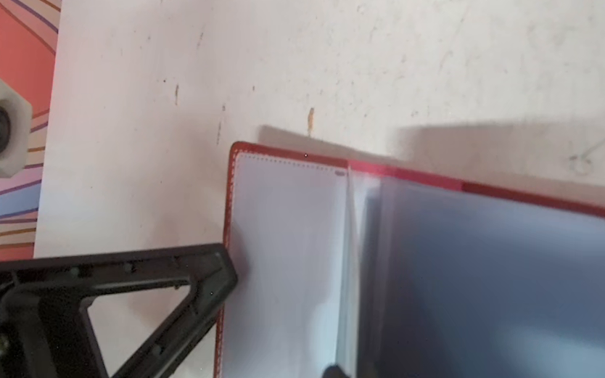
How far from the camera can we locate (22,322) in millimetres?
158

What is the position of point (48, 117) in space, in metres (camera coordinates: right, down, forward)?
(-0.262, -0.075, 0.530)

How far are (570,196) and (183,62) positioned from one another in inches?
8.35

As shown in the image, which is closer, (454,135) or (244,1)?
(454,135)

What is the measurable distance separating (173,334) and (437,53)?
11.5 cm

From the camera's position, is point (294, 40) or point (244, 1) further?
point (244, 1)

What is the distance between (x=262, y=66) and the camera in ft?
0.64

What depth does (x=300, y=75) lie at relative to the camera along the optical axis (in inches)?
6.90

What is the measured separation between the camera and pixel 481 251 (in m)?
0.11

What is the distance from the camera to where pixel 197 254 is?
174mm

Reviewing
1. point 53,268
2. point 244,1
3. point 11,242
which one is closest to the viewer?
point 53,268

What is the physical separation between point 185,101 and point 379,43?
0.463ft

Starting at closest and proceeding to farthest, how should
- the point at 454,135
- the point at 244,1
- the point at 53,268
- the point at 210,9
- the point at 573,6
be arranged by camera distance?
the point at 573,6, the point at 454,135, the point at 53,268, the point at 244,1, the point at 210,9

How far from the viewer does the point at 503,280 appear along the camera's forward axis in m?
0.10

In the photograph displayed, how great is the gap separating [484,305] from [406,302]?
0.071 feet

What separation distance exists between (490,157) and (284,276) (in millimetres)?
80

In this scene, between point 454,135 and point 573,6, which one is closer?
point 573,6

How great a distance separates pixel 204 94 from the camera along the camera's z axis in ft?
0.78

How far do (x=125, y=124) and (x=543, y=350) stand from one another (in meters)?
0.29

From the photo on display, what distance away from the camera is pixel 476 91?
116 millimetres

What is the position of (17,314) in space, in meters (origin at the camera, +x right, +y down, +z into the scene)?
(-0.082, 0.032, 0.157)

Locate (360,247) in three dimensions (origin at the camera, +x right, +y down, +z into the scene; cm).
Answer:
(1.6, 1.4, 13.7)

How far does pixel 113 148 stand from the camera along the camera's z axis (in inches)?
13.76
